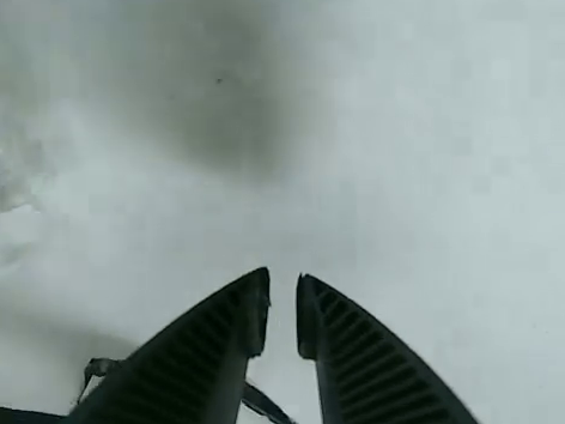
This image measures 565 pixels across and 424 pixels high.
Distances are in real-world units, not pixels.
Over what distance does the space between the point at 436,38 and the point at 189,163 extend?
0.248ft

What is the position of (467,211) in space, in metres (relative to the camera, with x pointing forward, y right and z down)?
(0.141, 0.049, 0.000)

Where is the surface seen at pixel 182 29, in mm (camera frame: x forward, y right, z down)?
(126, -23, -41)

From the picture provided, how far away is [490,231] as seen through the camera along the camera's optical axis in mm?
144

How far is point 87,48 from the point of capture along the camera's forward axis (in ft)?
0.449

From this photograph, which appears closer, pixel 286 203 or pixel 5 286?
pixel 286 203

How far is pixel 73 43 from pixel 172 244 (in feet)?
0.232

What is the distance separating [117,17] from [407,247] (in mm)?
97

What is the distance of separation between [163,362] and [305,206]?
0.068 metres

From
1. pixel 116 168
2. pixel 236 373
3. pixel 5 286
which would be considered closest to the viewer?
pixel 236 373

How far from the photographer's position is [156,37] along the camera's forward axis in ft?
0.424

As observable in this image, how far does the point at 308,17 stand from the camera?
0.116m

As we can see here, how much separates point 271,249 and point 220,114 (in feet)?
0.166

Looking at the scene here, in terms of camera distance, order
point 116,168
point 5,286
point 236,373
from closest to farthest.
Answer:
point 236,373 → point 116,168 → point 5,286

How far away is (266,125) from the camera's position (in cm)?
13.9

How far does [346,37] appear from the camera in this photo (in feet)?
0.384

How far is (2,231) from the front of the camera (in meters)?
0.196

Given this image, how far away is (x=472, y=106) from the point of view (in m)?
0.120

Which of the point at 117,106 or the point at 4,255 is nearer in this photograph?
the point at 117,106

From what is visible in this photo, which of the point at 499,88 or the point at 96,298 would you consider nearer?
the point at 499,88

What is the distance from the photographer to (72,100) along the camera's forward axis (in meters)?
0.150

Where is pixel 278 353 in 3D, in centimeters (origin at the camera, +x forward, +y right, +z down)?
(21.9, -0.2, 5.8)

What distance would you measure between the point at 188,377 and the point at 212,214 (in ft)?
0.246
